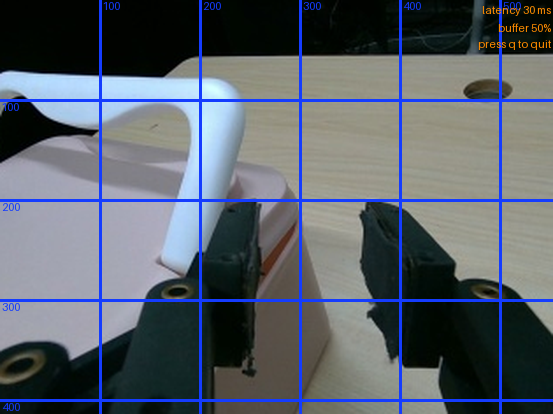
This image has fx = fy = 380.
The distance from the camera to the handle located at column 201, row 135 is 0.15 meters.
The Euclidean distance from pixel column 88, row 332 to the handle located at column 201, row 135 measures 0.08 meters.
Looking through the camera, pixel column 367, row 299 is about 0.30 meters away.
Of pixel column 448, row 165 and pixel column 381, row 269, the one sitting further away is pixel column 448, row 165.
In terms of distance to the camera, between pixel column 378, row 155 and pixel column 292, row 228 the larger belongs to pixel column 378, row 155.
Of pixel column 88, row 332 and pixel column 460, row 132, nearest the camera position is pixel column 88, row 332.
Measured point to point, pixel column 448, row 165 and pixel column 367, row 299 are 0.17 meters apart.
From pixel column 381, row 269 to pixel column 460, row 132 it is 0.37 meters.
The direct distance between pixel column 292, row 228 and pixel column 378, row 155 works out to 0.25 meters.
